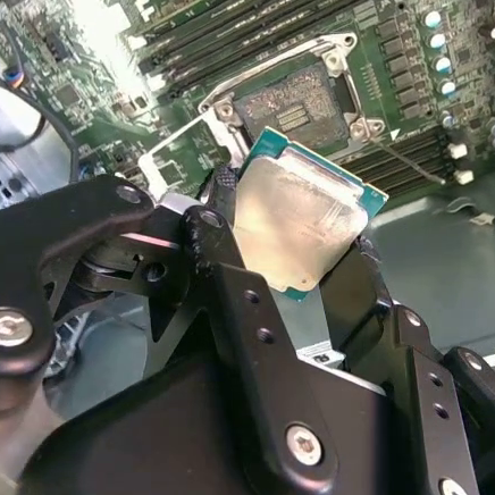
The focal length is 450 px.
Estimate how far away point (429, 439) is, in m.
0.075
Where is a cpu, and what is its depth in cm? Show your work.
Pixel: (300, 226)
Edge pixels: (236, 186), (347, 251)
Size in pixels = √((347 - 236)² + (251 - 186)²) = 129 px
Actual size ≈ 4.2 cm
Depth = focal length × actual size / size in pixels = 450 × 4.2 / 129 = 14.7 cm
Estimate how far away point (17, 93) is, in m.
0.270
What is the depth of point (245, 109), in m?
0.278
